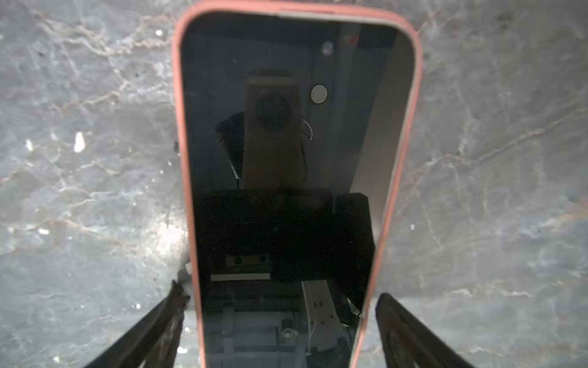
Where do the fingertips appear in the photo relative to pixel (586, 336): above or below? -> above
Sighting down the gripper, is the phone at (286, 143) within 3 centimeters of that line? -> no
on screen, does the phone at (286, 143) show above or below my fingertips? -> above
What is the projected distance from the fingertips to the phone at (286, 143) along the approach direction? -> 0.015 meters
